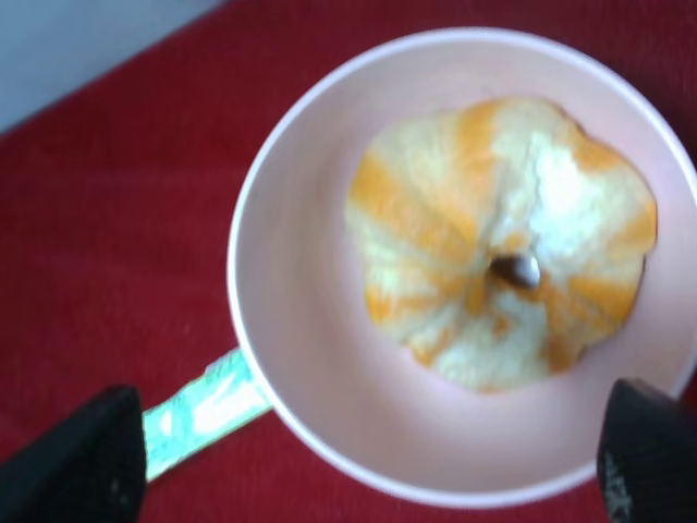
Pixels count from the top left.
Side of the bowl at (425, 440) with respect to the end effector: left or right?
right

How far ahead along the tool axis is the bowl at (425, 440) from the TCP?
90 millimetres

